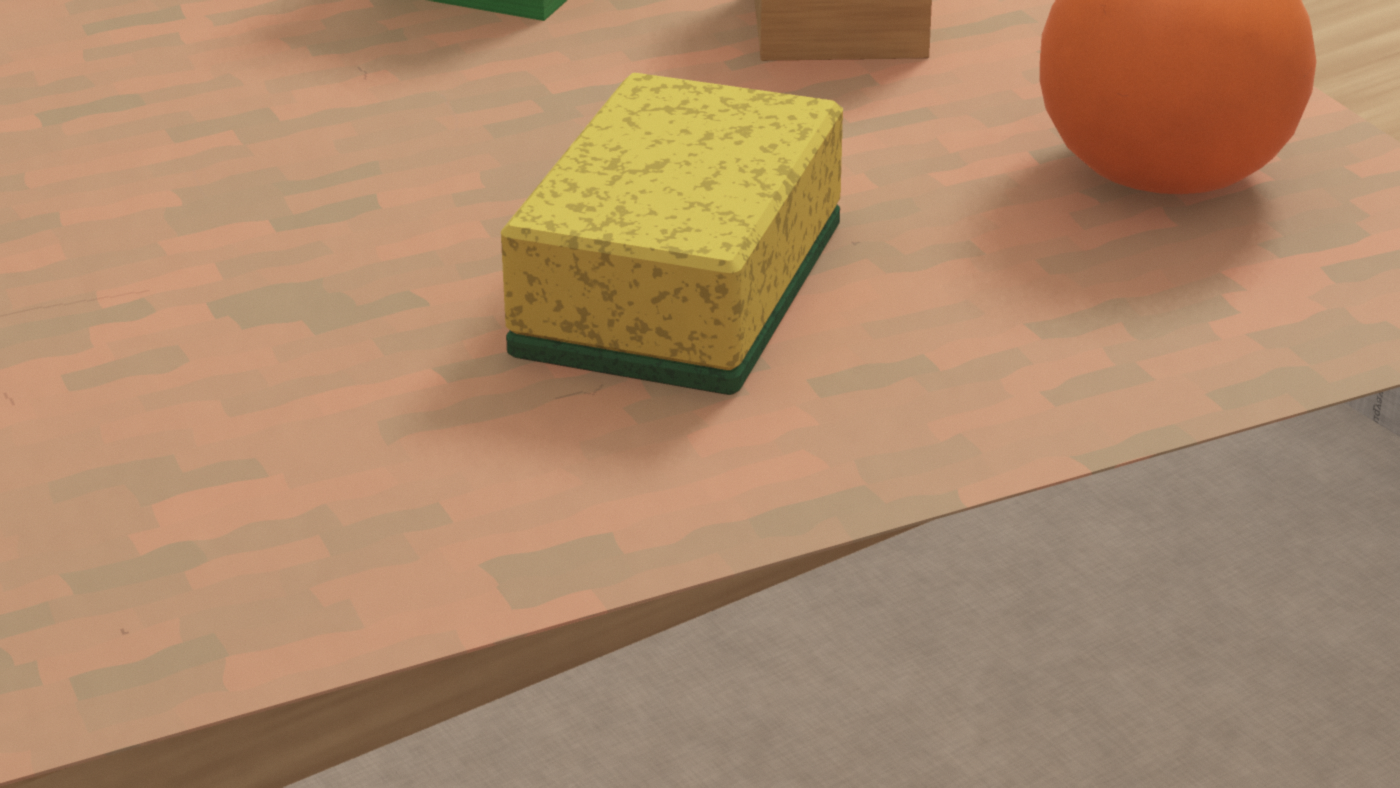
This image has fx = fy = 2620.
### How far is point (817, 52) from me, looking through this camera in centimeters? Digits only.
74.2

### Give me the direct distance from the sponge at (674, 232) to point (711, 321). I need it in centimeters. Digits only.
2.2

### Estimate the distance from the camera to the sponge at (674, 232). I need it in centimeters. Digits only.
58.8

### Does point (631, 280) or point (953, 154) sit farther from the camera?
point (953, 154)

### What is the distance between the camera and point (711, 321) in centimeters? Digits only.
58.4

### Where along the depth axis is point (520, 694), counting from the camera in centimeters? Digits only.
181.2

